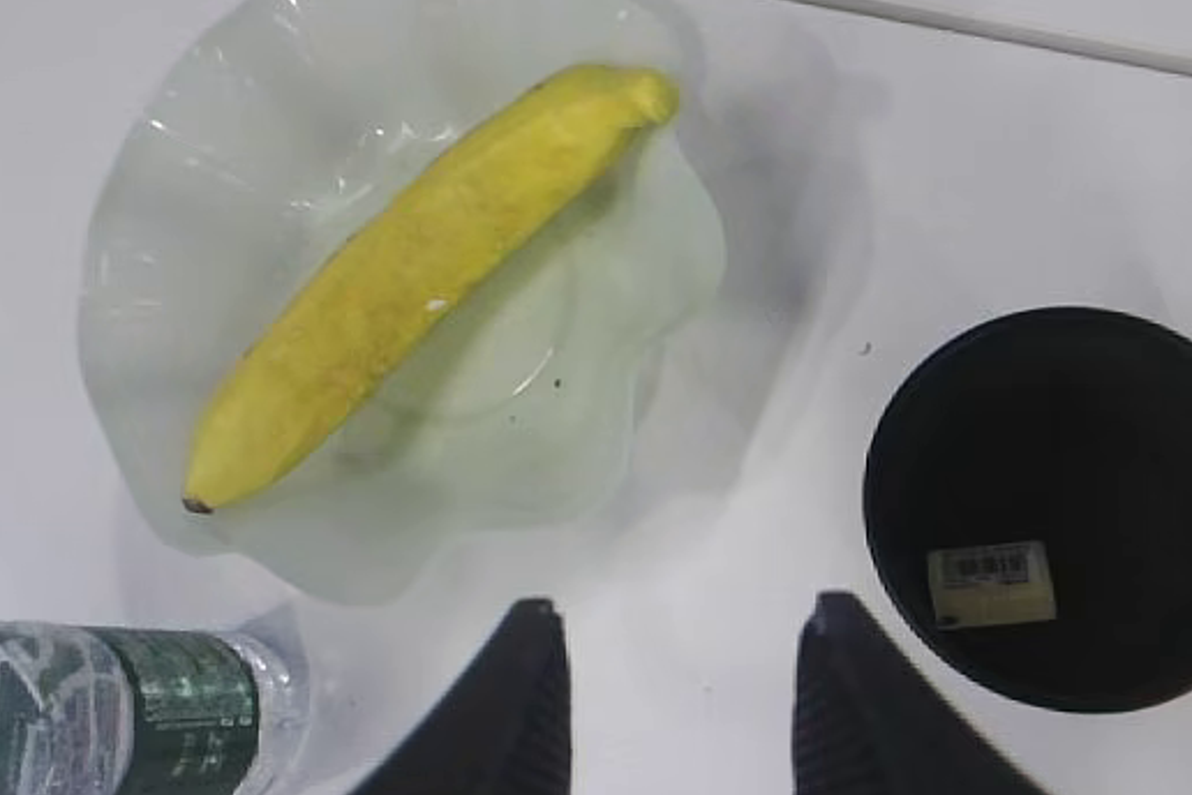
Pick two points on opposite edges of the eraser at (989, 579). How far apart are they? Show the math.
Actual size ~ 2.2 cm
Opposite edges: (987, 547), (994, 625)
Size in pixels = sqrt((994 - 987)**2 + (625 - 547)**2) = 78 px
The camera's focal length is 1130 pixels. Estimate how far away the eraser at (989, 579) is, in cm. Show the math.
Distance from the camera = focal length * actual size / size in pixels = 1130 * 2.2 / 78 = 31.9 cm
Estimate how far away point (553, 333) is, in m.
0.389
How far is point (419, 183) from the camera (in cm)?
37.2
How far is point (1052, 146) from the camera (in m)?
0.355
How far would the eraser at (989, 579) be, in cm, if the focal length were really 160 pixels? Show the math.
Distance from the camera = focal length * actual size / size in pixels = 160 * 2.2 / 78 = 4.5 cm
